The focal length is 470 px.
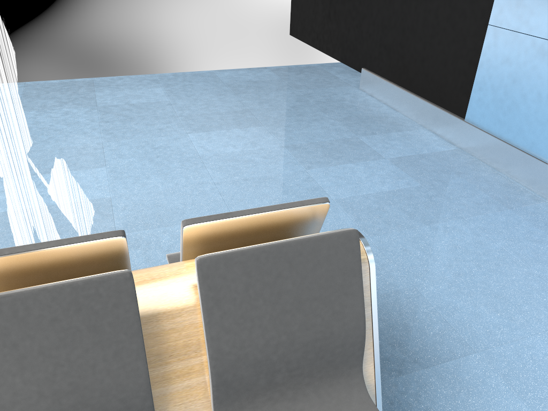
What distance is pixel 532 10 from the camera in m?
3.38

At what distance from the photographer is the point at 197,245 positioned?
4.95 feet

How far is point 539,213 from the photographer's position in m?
3.29

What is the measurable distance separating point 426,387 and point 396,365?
5.9 inches

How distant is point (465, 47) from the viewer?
4.50 metres

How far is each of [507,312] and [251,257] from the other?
1.72 m

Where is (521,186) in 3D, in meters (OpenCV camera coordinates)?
(1.90, -0.15, 3.63)

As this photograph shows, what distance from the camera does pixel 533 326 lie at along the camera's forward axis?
2339 mm

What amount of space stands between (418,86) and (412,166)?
1.74 meters

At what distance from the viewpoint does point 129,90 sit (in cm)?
535

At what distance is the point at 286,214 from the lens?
60.2 inches

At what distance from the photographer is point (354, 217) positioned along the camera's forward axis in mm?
3167

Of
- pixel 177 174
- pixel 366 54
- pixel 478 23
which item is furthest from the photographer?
pixel 366 54

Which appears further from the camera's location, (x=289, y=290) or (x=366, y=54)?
(x=366, y=54)

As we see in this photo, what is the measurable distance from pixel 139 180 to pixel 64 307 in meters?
2.44

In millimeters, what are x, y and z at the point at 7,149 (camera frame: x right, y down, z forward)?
(-1117, -234, 1987)

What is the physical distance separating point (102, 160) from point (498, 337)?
305 cm

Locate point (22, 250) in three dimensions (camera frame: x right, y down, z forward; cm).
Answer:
(-68, 12, 128)

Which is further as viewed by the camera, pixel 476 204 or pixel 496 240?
pixel 476 204

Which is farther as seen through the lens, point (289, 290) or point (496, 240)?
point (496, 240)

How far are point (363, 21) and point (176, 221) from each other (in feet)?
14.0

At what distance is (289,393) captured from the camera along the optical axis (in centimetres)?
145

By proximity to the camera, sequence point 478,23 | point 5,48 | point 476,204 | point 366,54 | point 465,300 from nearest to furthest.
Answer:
point 5,48 < point 465,300 < point 476,204 < point 478,23 < point 366,54
